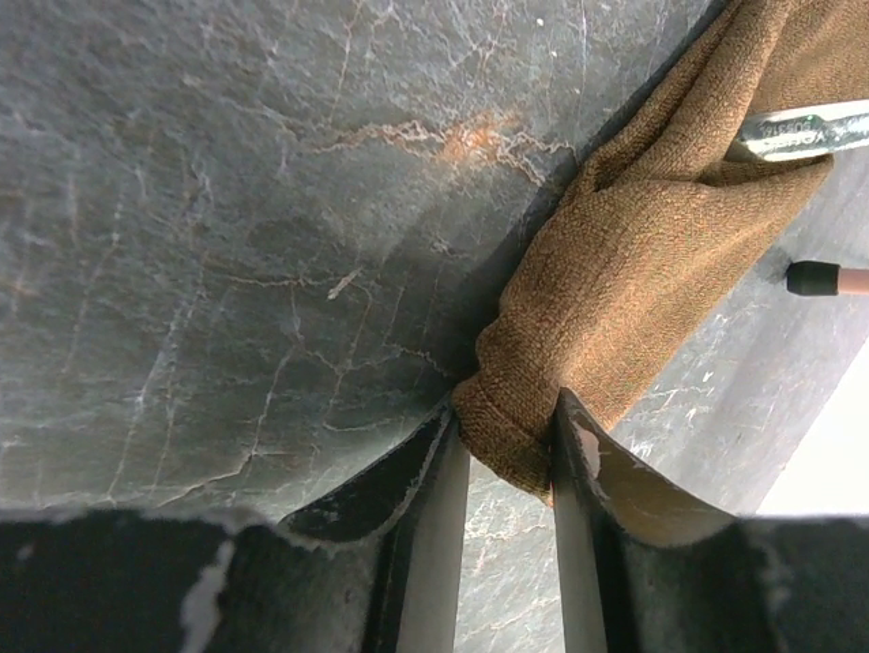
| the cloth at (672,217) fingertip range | 6.0cm |
